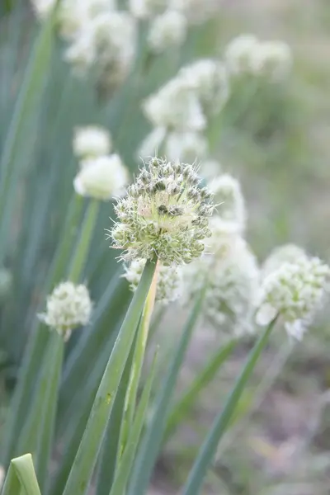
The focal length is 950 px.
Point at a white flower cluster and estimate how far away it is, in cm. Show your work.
Location: (226, 284)
Edges: (211, 223), (231, 332)
Size in pixels = √((231 − 211)² + (332 − 223)²) = 111 px
True size ≈ 6.9 cm
Distance = focal length × true size ÷ size in pixels = 950 × 6.9 ÷ 111 = 59.1 cm
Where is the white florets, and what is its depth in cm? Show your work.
Location: (163, 214)
Edges: (143, 258), (187, 164)
Size in pixels = √((187 − 143)² + (258 − 164)²) = 104 px
True size ≈ 4.5 cm
Distance = focal length × true size ÷ size in pixels = 950 × 4.5 ÷ 104 = 41.1 cm
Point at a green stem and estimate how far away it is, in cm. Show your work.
Location: (197, 388)
Edges: (164, 440), (233, 339)
Size in pixels = √((233 − 164)² + (440 − 339)²) = 122 px
True size ≈ 8.2 cm
Distance = focal length × true size ÷ size in pixels = 950 × 8.2 ÷ 122 = 63.9 cm
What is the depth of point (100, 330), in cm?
63.2
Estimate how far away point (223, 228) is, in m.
0.57
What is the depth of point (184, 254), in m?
0.42
